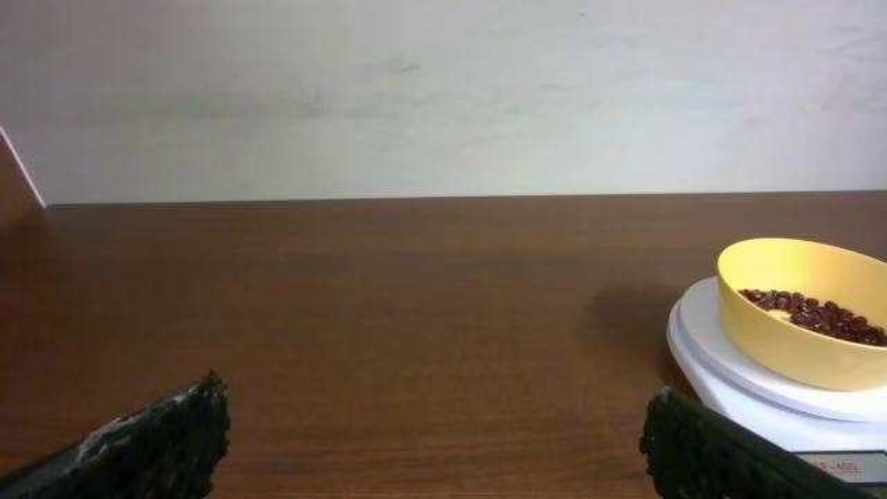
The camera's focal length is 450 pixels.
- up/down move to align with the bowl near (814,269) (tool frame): down 3.3 in
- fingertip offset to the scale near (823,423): right 8.8 in, down 5.3 in, forward 4.7 in
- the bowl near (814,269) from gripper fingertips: 13.9 in
